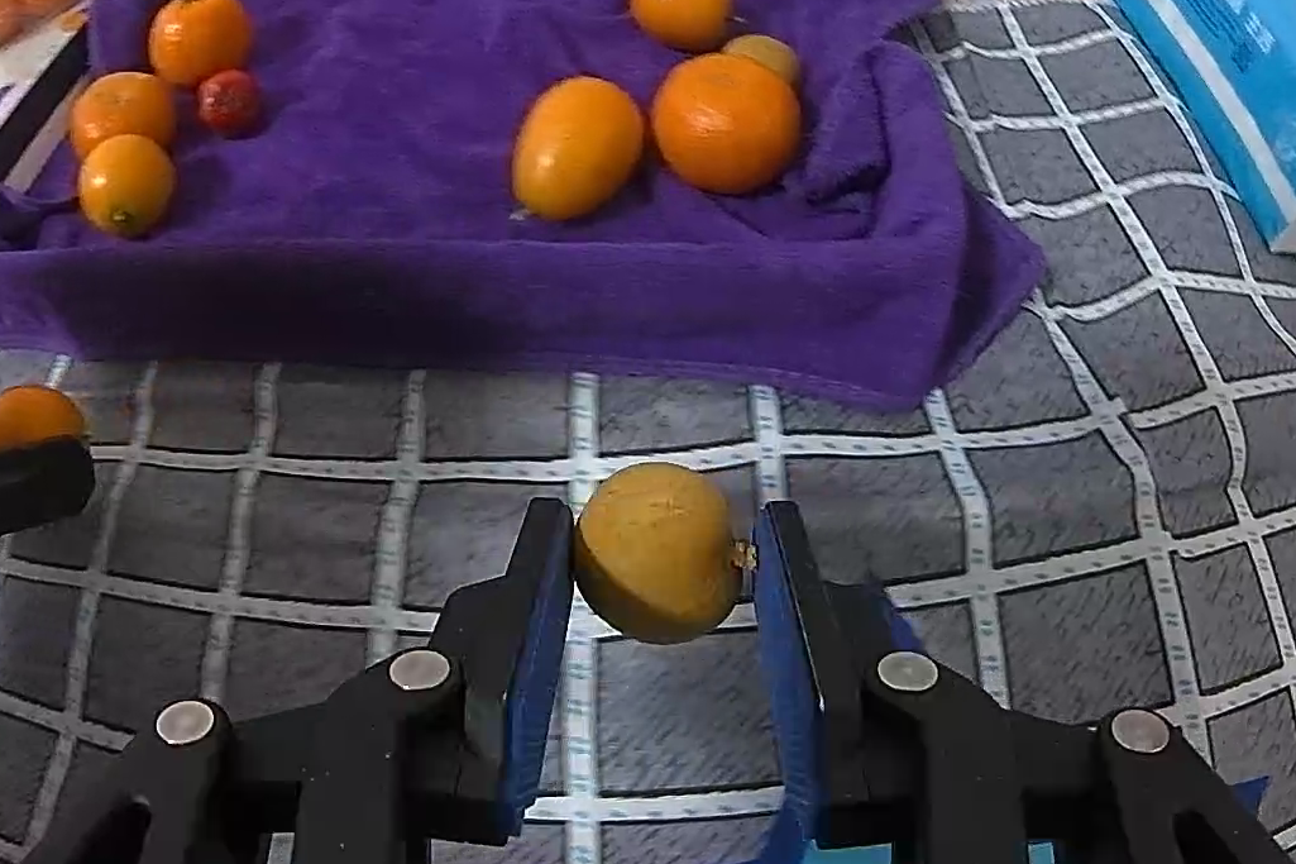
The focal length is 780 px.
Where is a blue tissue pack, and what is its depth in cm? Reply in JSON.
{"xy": [1270, 61], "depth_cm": 18.6}
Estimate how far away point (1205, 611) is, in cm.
13.6
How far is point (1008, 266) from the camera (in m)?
0.19
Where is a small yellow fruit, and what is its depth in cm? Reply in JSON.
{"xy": [660, 569], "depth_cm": 10.9}
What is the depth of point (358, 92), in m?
0.25
